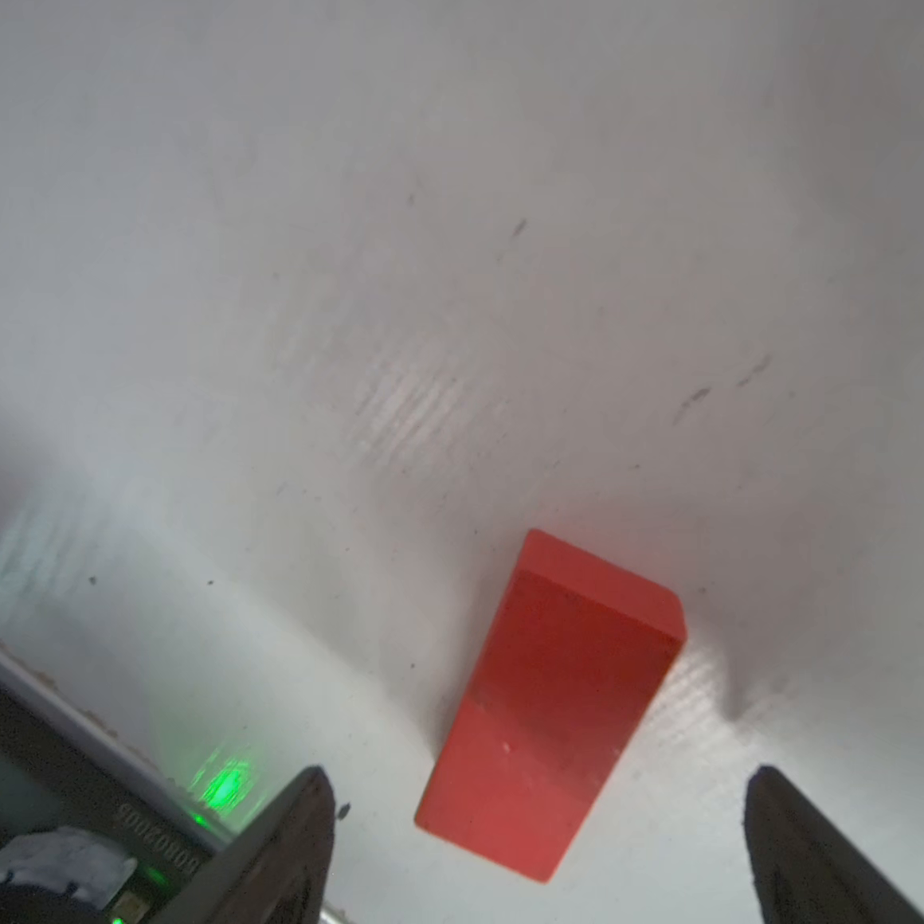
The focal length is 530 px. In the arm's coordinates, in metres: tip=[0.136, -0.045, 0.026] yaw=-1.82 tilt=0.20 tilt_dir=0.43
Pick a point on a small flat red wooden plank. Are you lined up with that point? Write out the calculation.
Small flat red wooden plank: at (554, 696)
Spot straight below the gripper: (512, 757)
Offset right in the picture ≈ 0.007 m
Offset up in the picture ≈ 0.014 m
Picture right, in the arm's axes = (cos(yaw), sin(yaw)) = (cos(-1.82), sin(-1.82)) = (-0.247, -0.969)
Picture up, in the arm's axes = (-sin(yaw), cos(yaw)) = (0.969, -0.247)
Move = offset right * picture right + offset up * picture up = 0.007 * (-0.247, -0.969) + 0.014 * (0.969, -0.247) = (0.012, -0.010) m
New position = tip + move = (0.136, -0.045) + (0.012, -0.010) = (0.148, -0.055) m
Distance to move = sqrt(0.012^2 + (-0.010)^2) = 0.016 m
Lined up (within 0.02 m)? 0.016 < 0.02, so yes
